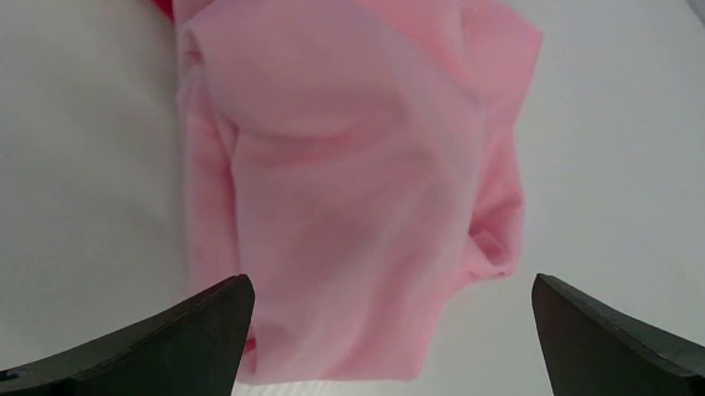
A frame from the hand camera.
Measured along the approach axis, the fingertips are short of the pink cloth at (353, 76) by 9 centimetres.
In this image, the pink cloth at (353, 76) sits on the gripper's left.
